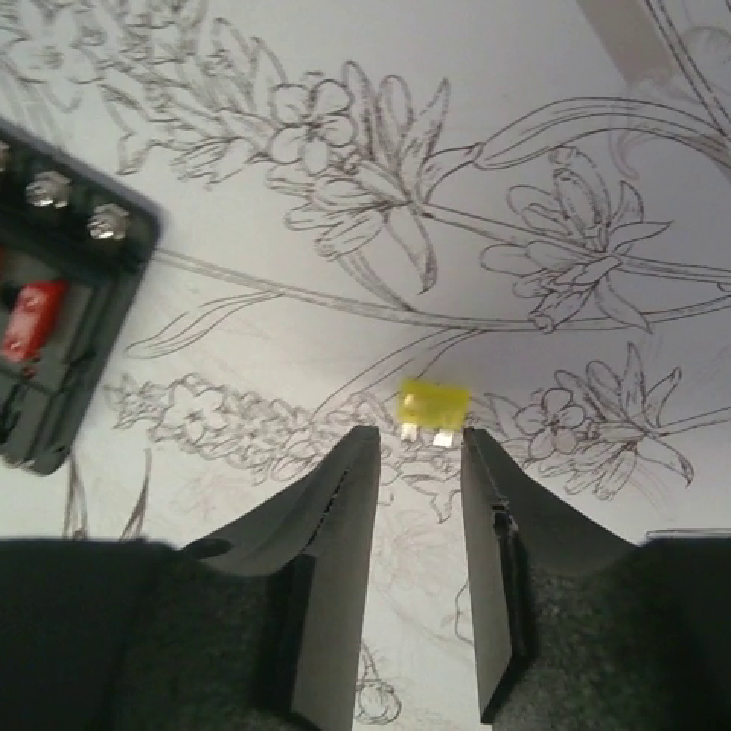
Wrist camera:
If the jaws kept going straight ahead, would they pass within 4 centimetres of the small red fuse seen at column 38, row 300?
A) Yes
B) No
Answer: B
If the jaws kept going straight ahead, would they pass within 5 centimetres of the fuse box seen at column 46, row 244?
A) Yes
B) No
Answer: B
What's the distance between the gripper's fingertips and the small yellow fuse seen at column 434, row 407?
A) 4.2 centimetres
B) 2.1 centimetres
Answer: B
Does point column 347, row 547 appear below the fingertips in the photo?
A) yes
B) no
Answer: A
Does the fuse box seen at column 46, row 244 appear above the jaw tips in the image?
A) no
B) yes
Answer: B
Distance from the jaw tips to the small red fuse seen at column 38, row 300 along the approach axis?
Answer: 1.3 centimetres
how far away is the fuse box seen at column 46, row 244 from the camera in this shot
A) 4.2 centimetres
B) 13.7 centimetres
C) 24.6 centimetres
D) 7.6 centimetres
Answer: B
